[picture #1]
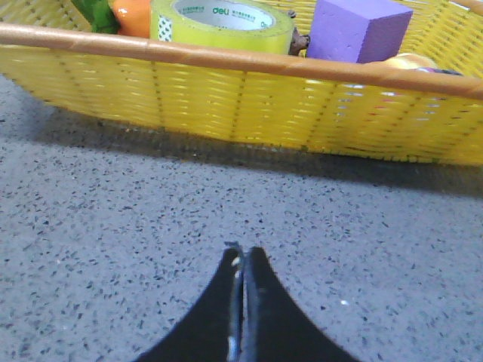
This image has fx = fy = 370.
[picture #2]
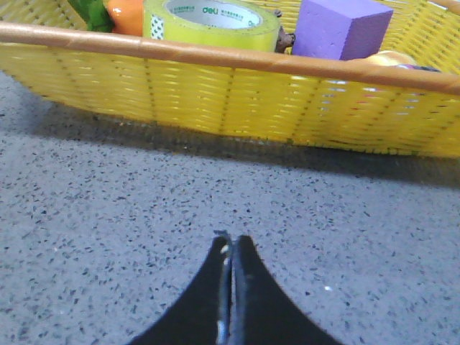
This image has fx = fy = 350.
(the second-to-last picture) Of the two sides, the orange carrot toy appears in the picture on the left.
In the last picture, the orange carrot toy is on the left.
